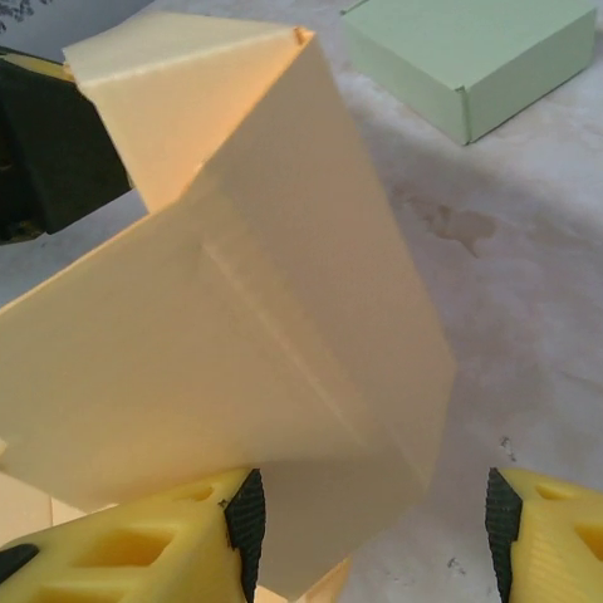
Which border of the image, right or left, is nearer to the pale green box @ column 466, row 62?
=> right
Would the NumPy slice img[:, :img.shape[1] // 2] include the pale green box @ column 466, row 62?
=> no
